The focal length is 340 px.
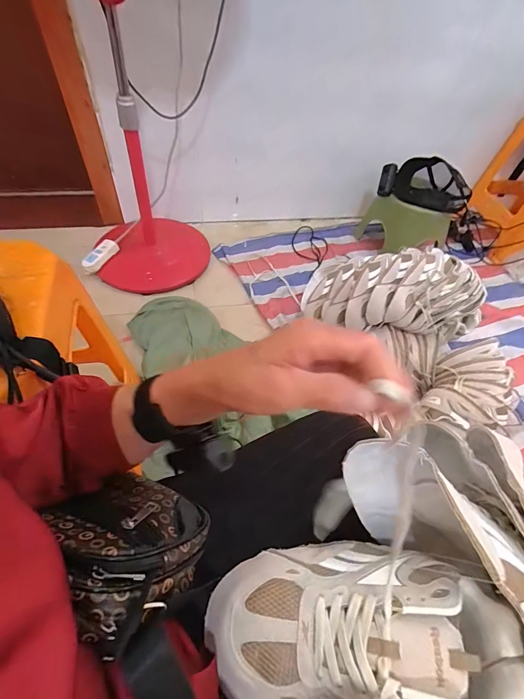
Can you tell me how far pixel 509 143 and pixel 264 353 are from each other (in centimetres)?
169.2

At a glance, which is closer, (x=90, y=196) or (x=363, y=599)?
(x=363, y=599)

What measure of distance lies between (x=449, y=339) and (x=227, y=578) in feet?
3.02

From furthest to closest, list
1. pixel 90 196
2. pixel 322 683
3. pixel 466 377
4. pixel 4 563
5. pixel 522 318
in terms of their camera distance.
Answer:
1. pixel 90 196
2. pixel 522 318
3. pixel 466 377
4. pixel 322 683
5. pixel 4 563

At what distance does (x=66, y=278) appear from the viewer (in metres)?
0.53

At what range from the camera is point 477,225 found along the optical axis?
148.5 centimetres

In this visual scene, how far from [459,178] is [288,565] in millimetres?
1301

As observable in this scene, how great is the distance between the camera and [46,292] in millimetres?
475

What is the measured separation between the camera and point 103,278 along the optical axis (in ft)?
4.17

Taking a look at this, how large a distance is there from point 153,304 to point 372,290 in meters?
0.69

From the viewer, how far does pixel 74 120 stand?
1.49 meters

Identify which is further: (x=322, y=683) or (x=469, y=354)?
(x=469, y=354)

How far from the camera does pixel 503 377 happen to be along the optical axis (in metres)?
0.80

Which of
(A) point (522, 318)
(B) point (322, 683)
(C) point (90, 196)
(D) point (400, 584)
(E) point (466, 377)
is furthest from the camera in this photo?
(C) point (90, 196)

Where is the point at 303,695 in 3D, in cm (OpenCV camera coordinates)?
(3.4, 28.4, 28.3)

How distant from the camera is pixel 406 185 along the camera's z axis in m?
1.21

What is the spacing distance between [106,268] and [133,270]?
11.5 centimetres

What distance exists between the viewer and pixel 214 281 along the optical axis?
132.7 centimetres

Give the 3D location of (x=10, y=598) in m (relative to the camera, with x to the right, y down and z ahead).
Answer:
(-0.133, 0.132, 0.182)

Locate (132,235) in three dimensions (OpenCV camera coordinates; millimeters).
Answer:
(-505, -445, 1342)

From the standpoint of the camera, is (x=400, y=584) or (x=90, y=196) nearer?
(x=400, y=584)

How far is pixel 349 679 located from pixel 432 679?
6.7 centimetres

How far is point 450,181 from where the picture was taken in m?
1.17
